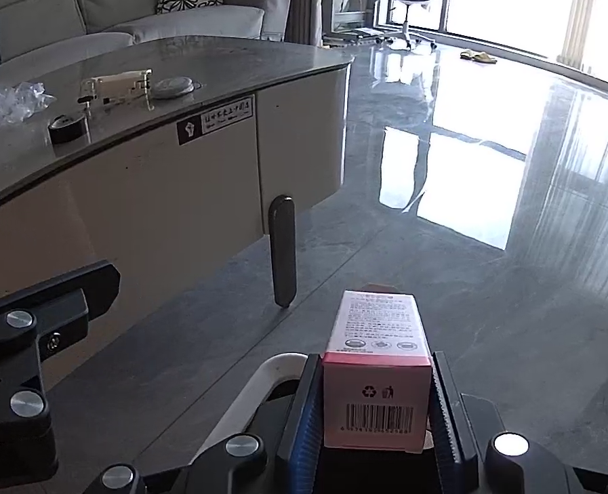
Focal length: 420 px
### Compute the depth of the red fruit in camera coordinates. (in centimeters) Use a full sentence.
I don't see any red fruit in this image.

### is there a pink carton here
yes

### does the camera sit more than 30 centimetres from pixel (135, 154)
yes

### Estimate how far from the lens pixel (607, 64) is. (in centimeters) Use a full sentence.
The camera sees pixel (607, 64) at a depth of 255.5 centimetres.

